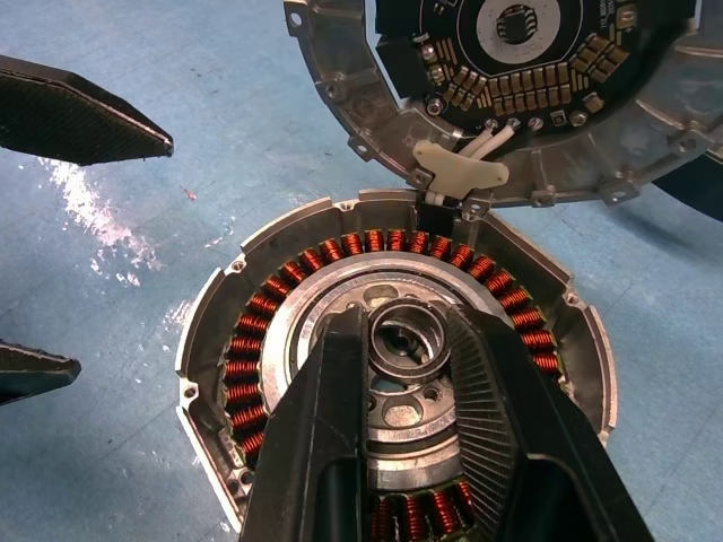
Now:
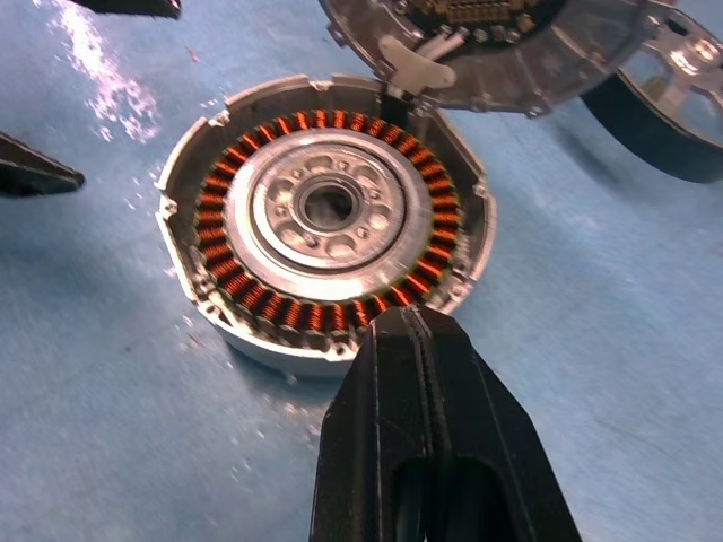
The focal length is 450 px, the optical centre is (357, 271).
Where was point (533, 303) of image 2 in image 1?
[655, 418]
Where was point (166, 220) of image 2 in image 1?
[186, 410]
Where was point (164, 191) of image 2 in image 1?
[181, 371]
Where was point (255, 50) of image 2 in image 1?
[257, 176]
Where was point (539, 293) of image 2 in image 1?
[657, 403]
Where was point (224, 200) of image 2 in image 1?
[258, 367]
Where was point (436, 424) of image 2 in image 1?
on the gripper
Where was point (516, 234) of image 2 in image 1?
hidden
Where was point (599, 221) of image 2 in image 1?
[691, 298]
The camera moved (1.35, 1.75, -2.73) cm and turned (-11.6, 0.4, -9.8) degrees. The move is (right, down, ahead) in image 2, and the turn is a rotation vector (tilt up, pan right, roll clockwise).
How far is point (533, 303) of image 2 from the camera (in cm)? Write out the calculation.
Same point in image 1: (655, 418)
Lens distortion: small
Corrected for the turn = (655, 418) rotated by (11.6, -0.4, 9.8) degrees = (615, 367)
Shift in x = 615 - 533 = 82 px
Pixels from centre = 615 - 357 = 258 px
Depth = (focal length * move right - pixels from centre * move ahead) / shift = (450 * 1.35 - 258 * (-2.73)) / 82 = (607.5 - (-704.34)) / 82 = 1311.84 / 82 = 16.0 cm
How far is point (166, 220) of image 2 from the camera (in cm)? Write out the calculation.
Same point in image 1: (186, 410)
Lens distortion: small
Corrected for the turn = (186, 410) rotated by (11.6, -0.4, 9.8) degrees = (175, 286)
Shift in y = 286 - 220 = 66 px
Pixels from centre = 286 - 271 = 15 px
Depth = (focal length * move down - pixels from centre * move ahead) / shift = (450 * 1.75 - 15 * (-2.73)) / 66 = (787.5 - (-40.95)) / 66 = 828.45 / 66 = 12.6 cm
